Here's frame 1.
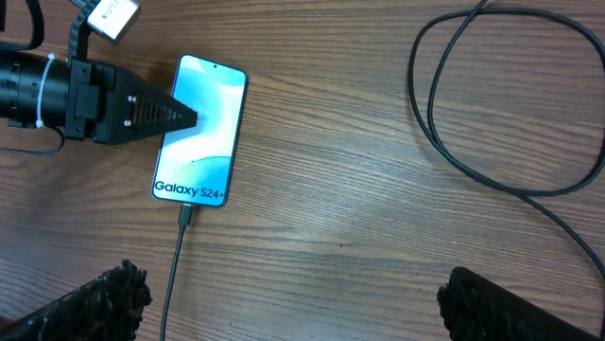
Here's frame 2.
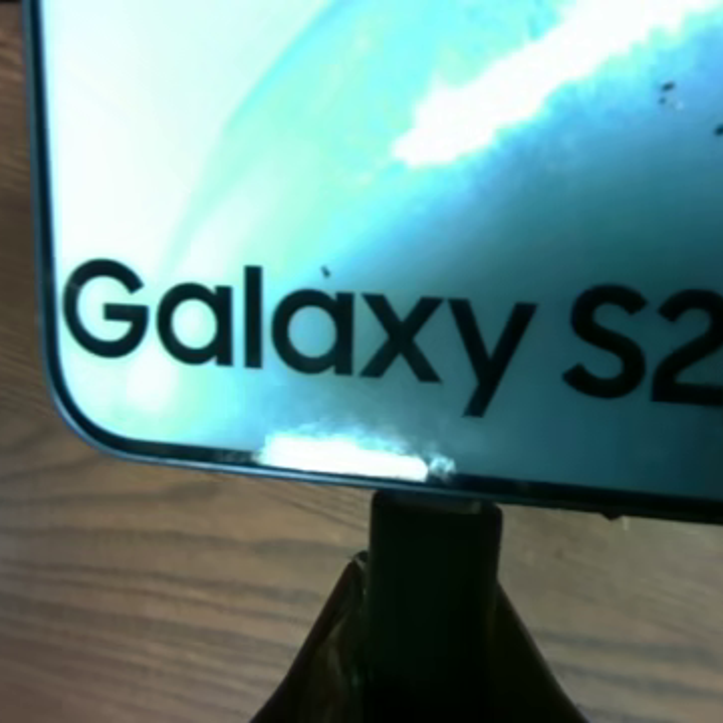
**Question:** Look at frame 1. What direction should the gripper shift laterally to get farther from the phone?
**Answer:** right

